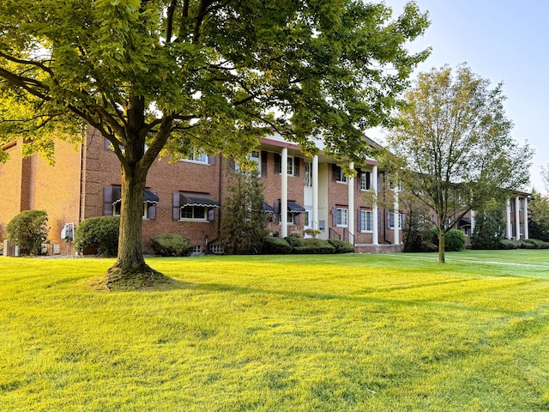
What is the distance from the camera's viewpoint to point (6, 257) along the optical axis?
1606 cm

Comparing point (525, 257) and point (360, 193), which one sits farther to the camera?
point (360, 193)

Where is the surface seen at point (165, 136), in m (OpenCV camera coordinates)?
(-2.34, -1.48, 8.77)

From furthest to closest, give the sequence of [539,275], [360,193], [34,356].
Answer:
[360,193]
[539,275]
[34,356]

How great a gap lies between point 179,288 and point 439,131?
37.1ft

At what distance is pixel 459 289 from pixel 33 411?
8116 mm

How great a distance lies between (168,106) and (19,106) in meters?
5.51

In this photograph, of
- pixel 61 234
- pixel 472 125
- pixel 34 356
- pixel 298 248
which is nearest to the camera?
pixel 34 356

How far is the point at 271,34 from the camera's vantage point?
695cm

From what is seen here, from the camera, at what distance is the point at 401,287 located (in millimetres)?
8820

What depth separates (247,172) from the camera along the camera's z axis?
2006cm

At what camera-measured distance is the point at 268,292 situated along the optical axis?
7691 millimetres

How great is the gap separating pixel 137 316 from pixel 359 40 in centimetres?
617

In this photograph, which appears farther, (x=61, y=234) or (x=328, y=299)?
(x=61, y=234)

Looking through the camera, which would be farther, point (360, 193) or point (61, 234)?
point (360, 193)

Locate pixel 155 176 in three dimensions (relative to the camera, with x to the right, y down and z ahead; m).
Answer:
(-5.64, -1.40, 19.44)

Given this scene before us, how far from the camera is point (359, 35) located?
7.61m

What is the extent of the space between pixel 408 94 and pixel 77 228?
1379 centimetres

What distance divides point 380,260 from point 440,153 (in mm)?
5012

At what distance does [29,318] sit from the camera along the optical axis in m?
5.67

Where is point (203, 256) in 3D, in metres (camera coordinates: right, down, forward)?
(-3.14, 2.23, 18.19)

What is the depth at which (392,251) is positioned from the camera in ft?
94.4

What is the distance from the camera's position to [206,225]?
2108cm
